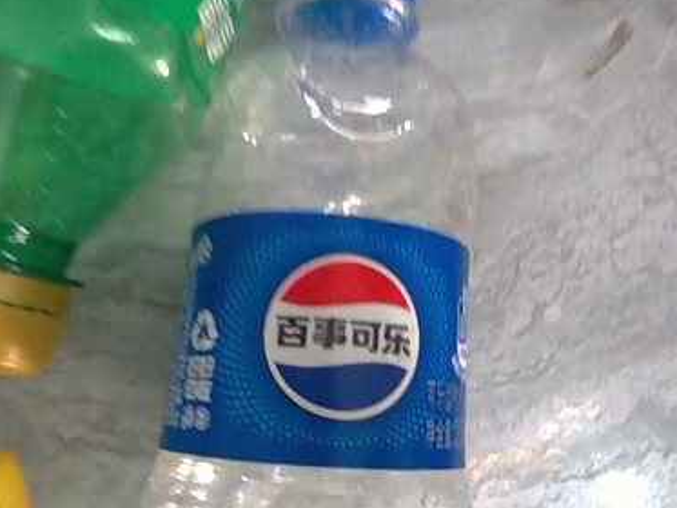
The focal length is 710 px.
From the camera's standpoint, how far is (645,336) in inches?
7.69

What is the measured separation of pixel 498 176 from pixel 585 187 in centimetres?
2.6

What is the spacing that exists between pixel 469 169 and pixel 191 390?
3.83 inches

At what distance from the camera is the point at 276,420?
11.6 centimetres

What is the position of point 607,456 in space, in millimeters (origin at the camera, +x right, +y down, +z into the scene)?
(71, 54, 189)

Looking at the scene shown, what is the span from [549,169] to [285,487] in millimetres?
117

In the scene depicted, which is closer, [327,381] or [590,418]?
[327,381]

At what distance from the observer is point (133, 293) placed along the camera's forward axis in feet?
0.536

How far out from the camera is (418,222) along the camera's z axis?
0.126 metres

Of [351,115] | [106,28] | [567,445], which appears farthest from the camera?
[567,445]

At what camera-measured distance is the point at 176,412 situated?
0.127 meters

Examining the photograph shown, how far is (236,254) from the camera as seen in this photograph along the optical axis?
4.81 inches

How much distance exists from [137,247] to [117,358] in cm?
2.5

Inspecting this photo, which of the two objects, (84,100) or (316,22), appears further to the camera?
(316,22)

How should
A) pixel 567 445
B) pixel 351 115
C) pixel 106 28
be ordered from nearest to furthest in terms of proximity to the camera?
pixel 106 28, pixel 351 115, pixel 567 445

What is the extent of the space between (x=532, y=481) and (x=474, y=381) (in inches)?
1.18

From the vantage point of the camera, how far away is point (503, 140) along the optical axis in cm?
19.0

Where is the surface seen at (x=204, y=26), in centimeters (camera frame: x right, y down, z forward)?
(-2.3, -3.9, 12.1)

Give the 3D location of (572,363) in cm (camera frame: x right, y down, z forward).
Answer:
(6.2, 2.9, 18.9)

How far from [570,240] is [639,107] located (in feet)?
0.152

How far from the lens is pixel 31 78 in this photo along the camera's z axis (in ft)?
0.368

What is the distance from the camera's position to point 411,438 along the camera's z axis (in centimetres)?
11.8

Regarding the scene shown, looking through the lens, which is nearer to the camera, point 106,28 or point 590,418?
point 106,28
